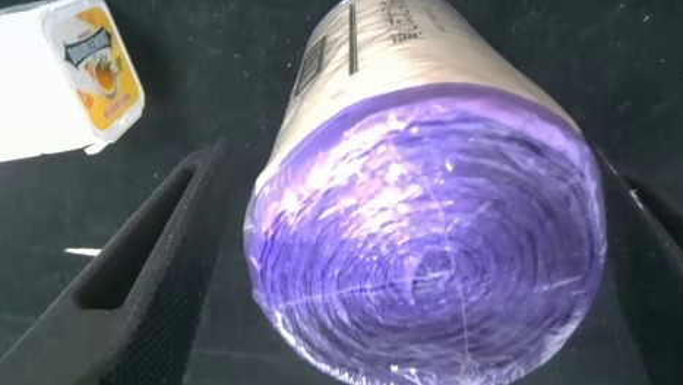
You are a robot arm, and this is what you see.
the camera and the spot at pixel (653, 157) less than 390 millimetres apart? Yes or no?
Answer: yes
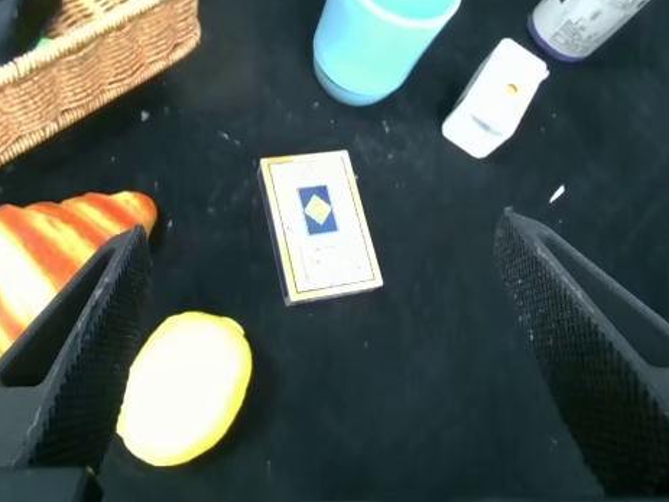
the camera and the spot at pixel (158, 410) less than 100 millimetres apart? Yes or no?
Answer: no
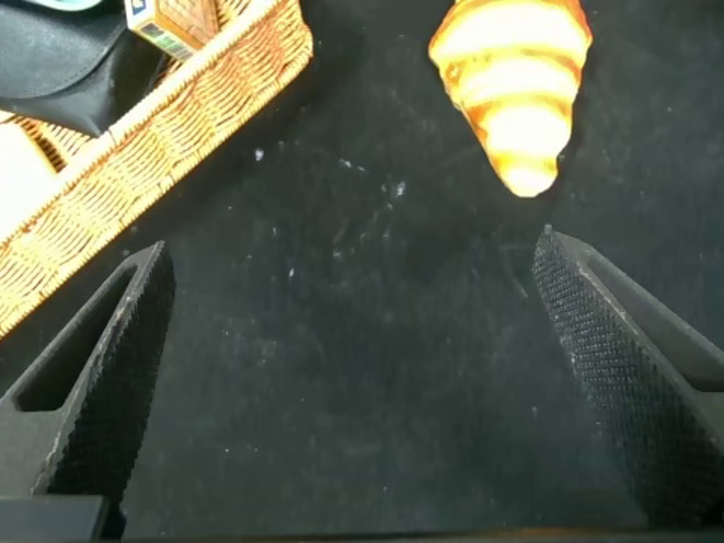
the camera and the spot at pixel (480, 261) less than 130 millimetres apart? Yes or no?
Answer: no
